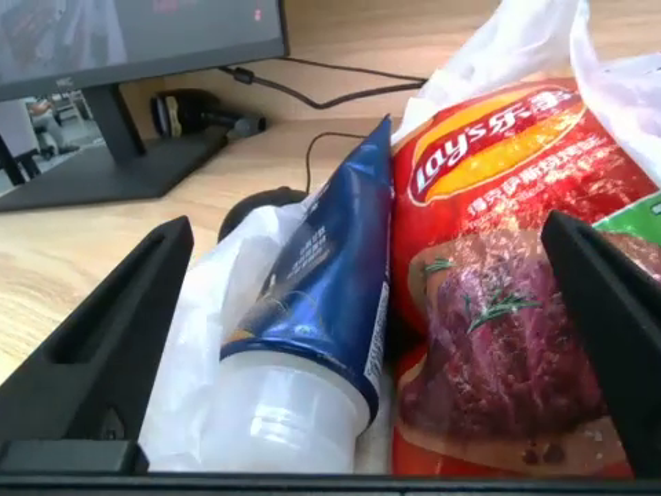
camera to the point at (176,109) distance pls 64.0 cm
Need to know the nearer one: the point at (366,115) or the point at (565,177). the point at (565,177)
Q: distance between the point at (369,398) and the point at (376,317)? 2.8 cm
Taking the point at (649,179) as the reference, how far behind it is the point at (455,43) in depth? 31.6 cm
What's the depth of the point at (369,398) in this frame? 12.9 cm
How far off is the point at (376,317) from whoever took this picture? 14.8 cm
